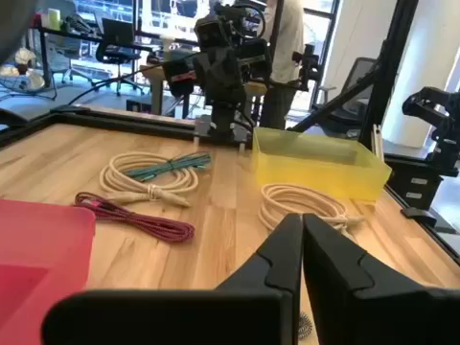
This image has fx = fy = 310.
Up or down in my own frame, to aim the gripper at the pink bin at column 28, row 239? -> down
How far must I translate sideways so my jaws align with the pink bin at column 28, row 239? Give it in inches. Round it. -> 10 in to the left
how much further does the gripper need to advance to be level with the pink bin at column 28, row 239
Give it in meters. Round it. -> 0.16 m
